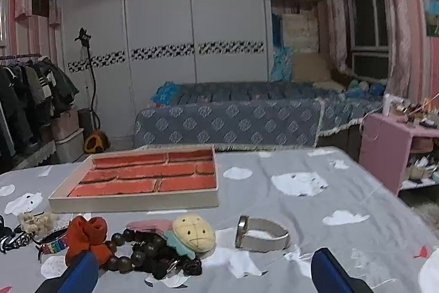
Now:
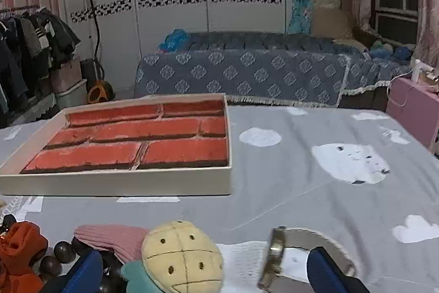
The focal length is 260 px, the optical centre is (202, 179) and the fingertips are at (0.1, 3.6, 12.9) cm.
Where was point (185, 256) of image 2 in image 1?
[195, 226]
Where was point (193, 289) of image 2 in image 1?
[200, 242]
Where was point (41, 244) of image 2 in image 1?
[105, 232]
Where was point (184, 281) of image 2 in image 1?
[196, 238]
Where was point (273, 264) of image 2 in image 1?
[241, 230]
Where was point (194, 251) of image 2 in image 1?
[200, 224]
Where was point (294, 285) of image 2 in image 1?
[254, 240]
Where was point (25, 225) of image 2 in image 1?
[99, 218]
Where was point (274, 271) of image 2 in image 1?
[242, 233]
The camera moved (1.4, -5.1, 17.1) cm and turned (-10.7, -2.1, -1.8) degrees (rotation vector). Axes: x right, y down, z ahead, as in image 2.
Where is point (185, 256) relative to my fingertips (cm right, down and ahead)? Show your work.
Match in image 1: (195, 226)
Lens distortion: small
Corrected for the turn = (195, 226) rotated by (10.7, 2.1, 1.8) degrees = (204, 177)
Disparity in y = 177 - 256 = -79 px
Pixels from centre = 177 - 179 = -2 px
Depth = (focal length * move down - pixels from centre * move ahead) / disparity = (260 * (-5.1) - (-2) * 17.1) / (-79) = (-1326 - (-34.2)) / (-79) = -1291.8 / (-79) = 16.4 cm
Right of the camera: about -1.1 cm
Down from the camera: about 5.1 cm
Offset = (right, down, depth) - fingertips = (-1.1, 5.1, 16.4) - (0.1, 3.6, 12.9) = (-1.2, 1.5, 3.5) cm
Would the fingertips close on that exact spot? no
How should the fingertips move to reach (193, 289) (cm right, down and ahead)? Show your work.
Match in image 1: (200, 242)
Lens distortion: small
Corrected for the turn = (200, 242) rotated by (10.7, 2.1, 1.8) degrees = (208, 192)
Disparity in y = 192 - 289 = -97 px
Pixels from centre = 192 - 179 = 13 px
Depth = (focal length * move down - pixels from centre * move ahead) / disparity = (260 * (-5.1) - 13 * 17.1) / (-97) = (-1326 - 222.3) / (-97) = -1548.3 / (-97) = 16.0 cm
Right of the camera: about -0.6 cm
Down from the camera: about 7.2 cm
Offset = (right, down, depth) - fingertips = (-0.6, 7.2, 16.0) - (0.1, 3.6, 12.9) = (-0.7, 3.6, 3.1) cm
Would the fingertips close on that exact spot? no
